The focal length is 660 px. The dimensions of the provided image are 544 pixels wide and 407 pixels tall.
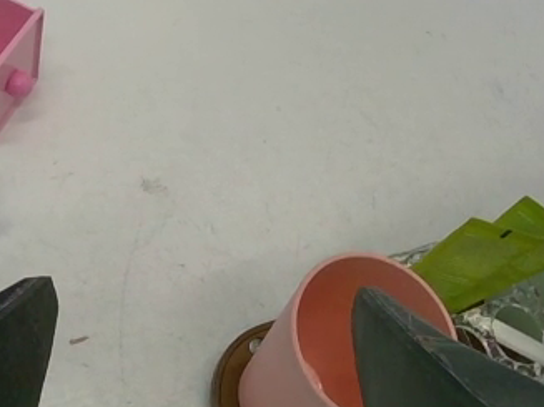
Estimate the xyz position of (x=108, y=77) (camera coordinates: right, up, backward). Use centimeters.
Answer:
(-13.1, 10.1, -51.9)

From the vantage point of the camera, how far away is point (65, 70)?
50.8 centimetres

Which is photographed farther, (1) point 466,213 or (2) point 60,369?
(1) point 466,213

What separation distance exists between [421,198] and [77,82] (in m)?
0.301

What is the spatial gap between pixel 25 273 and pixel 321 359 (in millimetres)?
202

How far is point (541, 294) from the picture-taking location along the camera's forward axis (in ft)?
1.433

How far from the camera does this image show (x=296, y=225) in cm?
51.4

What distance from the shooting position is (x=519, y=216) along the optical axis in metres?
0.357

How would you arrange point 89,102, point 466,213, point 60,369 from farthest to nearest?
point 466,213, point 89,102, point 60,369

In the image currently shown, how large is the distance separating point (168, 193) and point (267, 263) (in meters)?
0.090

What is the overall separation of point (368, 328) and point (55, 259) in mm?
342

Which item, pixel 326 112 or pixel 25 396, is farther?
pixel 326 112

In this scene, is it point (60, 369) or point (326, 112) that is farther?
point (326, 112)

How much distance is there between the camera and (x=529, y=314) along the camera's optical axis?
41.1 centimetres

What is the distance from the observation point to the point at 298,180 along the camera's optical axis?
535mm

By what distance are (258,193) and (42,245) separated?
170 millimetres

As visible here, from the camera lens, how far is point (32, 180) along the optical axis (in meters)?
0.454

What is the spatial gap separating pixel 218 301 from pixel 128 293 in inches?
2.50

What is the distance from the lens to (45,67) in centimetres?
50.3

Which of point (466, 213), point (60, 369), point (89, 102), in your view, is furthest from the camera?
point (466, 213)

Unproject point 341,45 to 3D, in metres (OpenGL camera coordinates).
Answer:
(0.065, 0.149, -0.629)

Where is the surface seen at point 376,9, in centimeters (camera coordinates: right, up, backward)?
(10.4, 19.5, -67.1)

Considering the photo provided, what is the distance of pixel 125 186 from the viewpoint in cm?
47.7
